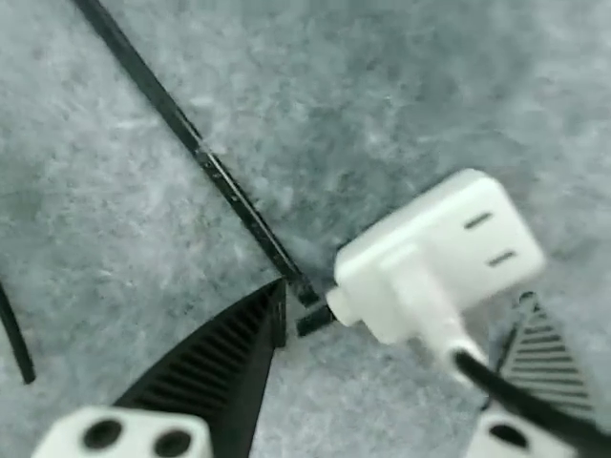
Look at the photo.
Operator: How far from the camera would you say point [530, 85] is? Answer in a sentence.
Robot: That's 11.1 centimeters.
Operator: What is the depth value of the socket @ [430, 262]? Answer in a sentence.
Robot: I'd say 10.7 centimeters.
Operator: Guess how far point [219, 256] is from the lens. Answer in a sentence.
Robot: The depth is 13.4 centimeters.
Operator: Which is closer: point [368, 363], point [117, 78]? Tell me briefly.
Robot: Going with point [117, 78].
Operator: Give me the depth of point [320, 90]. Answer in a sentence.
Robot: The depth is 11.4 centimeters.
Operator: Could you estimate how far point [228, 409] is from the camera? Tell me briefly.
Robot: Roughly 8.5 centimeters from the viewpoint.
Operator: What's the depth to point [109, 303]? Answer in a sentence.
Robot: It's roughly 14.3 centimeters from the lens.
